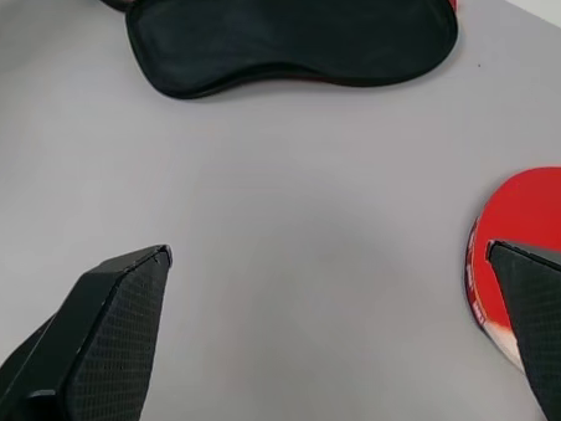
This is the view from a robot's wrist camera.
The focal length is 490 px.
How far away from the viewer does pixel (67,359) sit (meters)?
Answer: about 0.062 m
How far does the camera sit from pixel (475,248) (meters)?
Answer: about 0.255 m
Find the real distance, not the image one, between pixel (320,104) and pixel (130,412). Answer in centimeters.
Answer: about 26.4 cm
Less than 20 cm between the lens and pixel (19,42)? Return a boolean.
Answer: false
